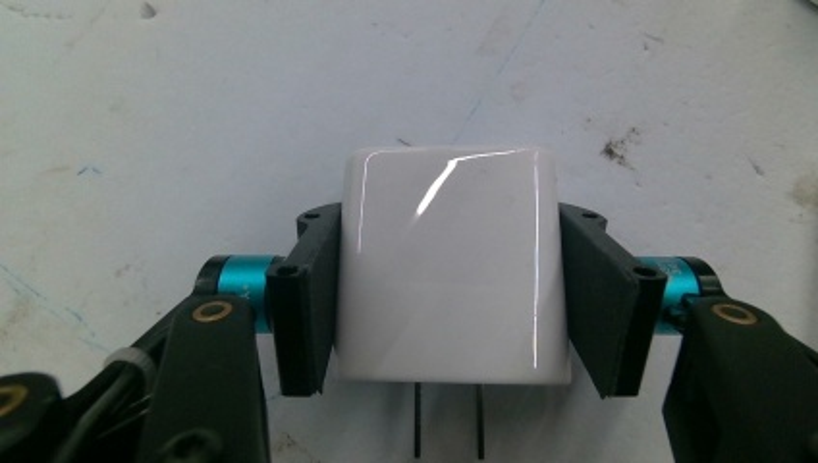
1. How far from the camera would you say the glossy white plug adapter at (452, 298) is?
0.076 m
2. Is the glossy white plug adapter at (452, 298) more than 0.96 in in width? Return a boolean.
true
